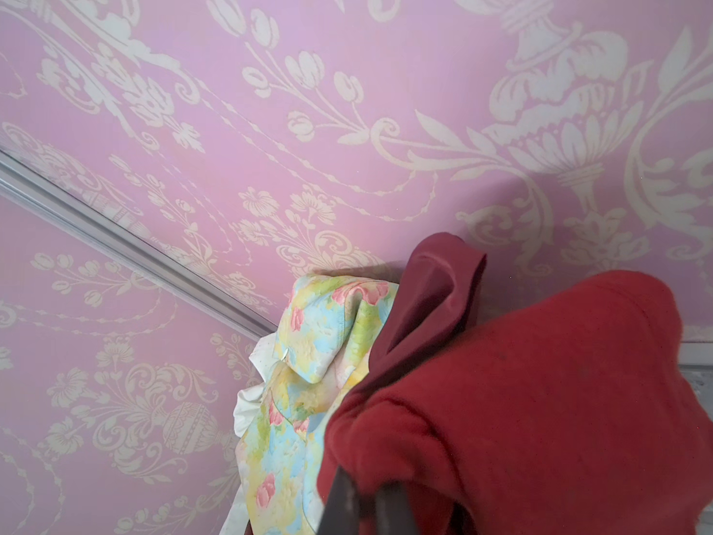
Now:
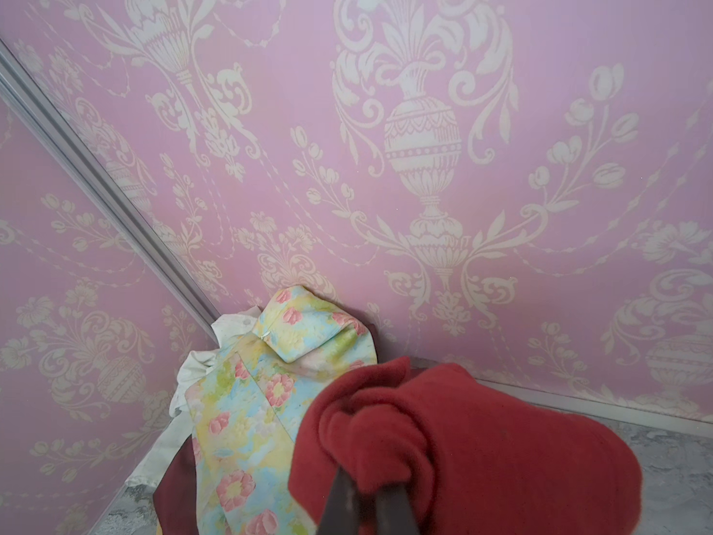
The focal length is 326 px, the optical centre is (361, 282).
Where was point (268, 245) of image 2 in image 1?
[280, 233]
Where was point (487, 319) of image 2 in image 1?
[691, 242]
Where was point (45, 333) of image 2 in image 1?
[88, 406]
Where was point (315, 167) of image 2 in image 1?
[278, 65]
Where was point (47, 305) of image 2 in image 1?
[79, 376]
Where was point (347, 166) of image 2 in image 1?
[329, 28]
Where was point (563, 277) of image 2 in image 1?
out of view
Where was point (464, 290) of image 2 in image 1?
[632, 199]
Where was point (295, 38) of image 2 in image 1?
out of view
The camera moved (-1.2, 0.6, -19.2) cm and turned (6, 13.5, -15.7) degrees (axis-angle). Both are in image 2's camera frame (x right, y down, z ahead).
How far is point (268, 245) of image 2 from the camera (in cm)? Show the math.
In image 1: (280, 233)
Lens distortion: small
With the camera's turn undone = (280, 233) rotated by (-6, -13.5, 15.7) degrees = (208, 232)
Shift in x = 208 - 268 = -60 px
Pixels from centre = 208 - 361 = -153 px
Depth = (focal length * move right - pixels from centre * move ahead) / shift = (326 * (-1.2) - (-153) * (-19.2)) / (-60) = (-391.2 - 2937.6) / (-60) = -3328.8 / (-60) = 55.5 cm
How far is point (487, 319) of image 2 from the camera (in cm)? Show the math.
In image 1: (691, 242)
Lens distortion: small
With the camera's turn undone = (691, 242) rotated by (-6, -13.5, 15.7) degrees = (560, 346)
Shift in x = 560 - 487 = 73 px
Pixels from centre = 560 - 361 = 199 px
Depth = (focal length * move right - pixels from centre * move ahead) / shift = (326 * (-1.2) - 199 * (-19.2)) / 73 = (-391.2 - (-3820.8)) / 73 = 3429.6 / 73 = 47.0 cm
